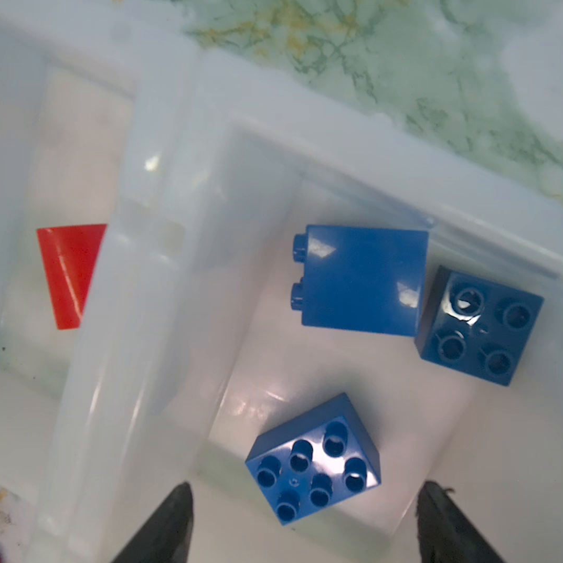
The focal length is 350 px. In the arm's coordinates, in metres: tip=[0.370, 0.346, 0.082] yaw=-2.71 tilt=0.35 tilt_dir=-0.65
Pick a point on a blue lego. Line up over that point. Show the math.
Blue lego: at (361, 285)
Going straight down, the gripper lands at: (319, 414)
Error right in the picture ≈ 0.015 m
Error up in the picture ≈ 0.051 m
Picture right, in the arm's axes = (cos(yaw), sin(yaw)) = (cos(-2.71), sin(-2.71)) = (-0.908, -0.418)
Picture up, in the arm's axes = (-sin(yaw), cos(yaw)) = (0.418, -0.908)
Move = error right × picture right + error up × picture up = 0.015 × (-0.908, -0.418) + 0.051 × (0.418, -0.908) = (0.008, -0.053) m
New position = tip + move = (0.370, 0.346) + (0.008, -0.053) = (0.378, 0.293) m
Length of the move = √(0.008² + (-0.053)²) = 0.054 m
Lined up already (within 0.02 m)? 0.054 ≥ 0.02, so no
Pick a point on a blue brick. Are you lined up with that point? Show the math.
Blue brick: at (480, 316)
Going straight down, the gripper lands at: (319, 414)
Error right in the picture ≈ 0.055 m
Error up in the picture ≈ 0.042 m
Picture right, in the arm's axes = (cos(yaw), sin(yaw)) = (cos(-2.71), sin(-2.71)) = (-0.908, -0.418)
Picture up, in the arm's axes = (-sin(yaw), cos(yaw)) = (0.418, -0.908)
Move = error right × picture right + error up × picture up = 0.055 × (-0.908, -0.418) + 0.042 × (0.418, -0.908) = (-0.032, -0.061) m
New position = tip + move = (0.370, 0.346) + (-0.032, -0.061) = (0.338, 0.285) m
Length of the move = √((-0.032)² + (-0.061)²) = 0.069 m
Lined up (within 0.02 m)? 0.069 ≥ 0.02, so no
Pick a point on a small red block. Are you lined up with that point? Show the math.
Small red block: at (71, 246)
Going straight down, the gripper lands at: (319, 414)
Error right in the picture ≈ -0.081 m
Error up in the picture ≈ 0.064 m
Picture right, in the arm's axes = (cos(yaw), sin(yaw)) = (cos(-2.71), sin(-2.71)) = (-0.908, -0.418)
Picture up, in the arm's axes = (-sin(yaw), cos(yaw)) = (0.418, -0.908)
Move = error right × picture right + error up × picture up = -0.081 × (-0.908, -0.418) + 0.064 × (0.418, -0.908) = (0.100, -0.024) m
New position = tip + move = (0.370, 0.346) + (0.100, -0.024) = (0.470, 0.322) m
Length of the move = √(0.100² + (-0.024)²) = 0.103 m
Lined up (within 0.02 m)? 0.103 ≥ 0.02, so no
